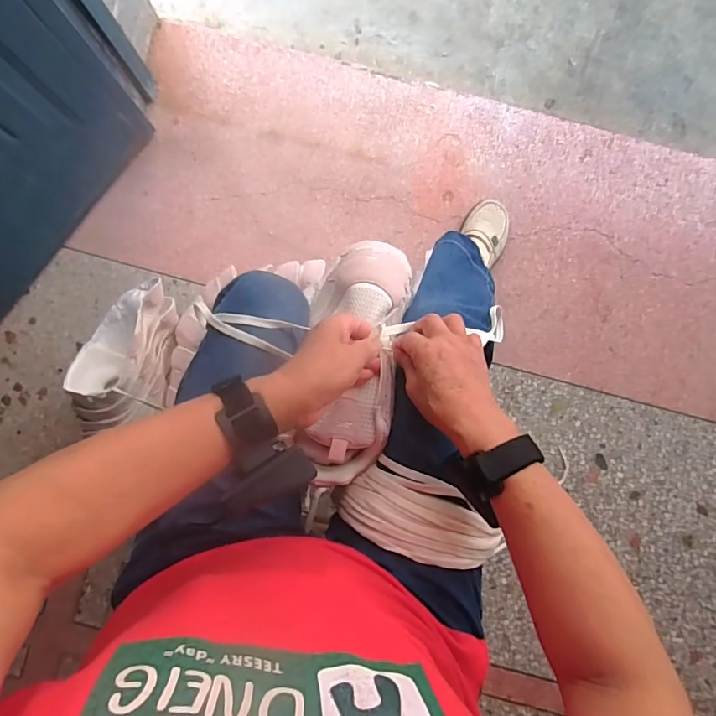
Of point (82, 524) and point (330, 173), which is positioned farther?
point (330, 173)

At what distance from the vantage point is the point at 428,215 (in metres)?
0.952

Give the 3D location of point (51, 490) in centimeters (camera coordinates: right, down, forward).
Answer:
(-17.5, 7.5, 27.9)

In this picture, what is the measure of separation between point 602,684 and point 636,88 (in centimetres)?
114.6

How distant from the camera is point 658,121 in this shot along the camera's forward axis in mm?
1037

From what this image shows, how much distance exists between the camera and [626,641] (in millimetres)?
303

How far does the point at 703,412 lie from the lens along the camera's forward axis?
3.123 feet

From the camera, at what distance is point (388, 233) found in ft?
3.104

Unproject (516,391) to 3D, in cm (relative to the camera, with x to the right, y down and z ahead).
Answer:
(30.1, 6.5, 93.1)

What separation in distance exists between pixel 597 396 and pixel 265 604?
2.662ft

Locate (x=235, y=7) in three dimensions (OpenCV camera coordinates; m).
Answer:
(-0.260, -0.743, 1.035)

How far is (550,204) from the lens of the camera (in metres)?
0.967

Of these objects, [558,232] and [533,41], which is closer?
[558,232]

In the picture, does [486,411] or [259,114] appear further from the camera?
[259,114]

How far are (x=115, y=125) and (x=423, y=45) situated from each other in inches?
25.24

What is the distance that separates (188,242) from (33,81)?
33.1cm

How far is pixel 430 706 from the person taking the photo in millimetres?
255

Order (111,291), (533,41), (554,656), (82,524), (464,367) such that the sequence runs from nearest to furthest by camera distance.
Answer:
(82,524), (554,656), (464,367), (111,291), (533,41)

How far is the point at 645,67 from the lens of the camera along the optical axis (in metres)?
1.056

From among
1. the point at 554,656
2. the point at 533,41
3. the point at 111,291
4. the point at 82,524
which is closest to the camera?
the point at 82,524

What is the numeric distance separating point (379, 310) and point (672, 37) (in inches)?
44.56

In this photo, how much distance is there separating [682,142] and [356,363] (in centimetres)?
107.3

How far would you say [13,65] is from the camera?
2.123ft
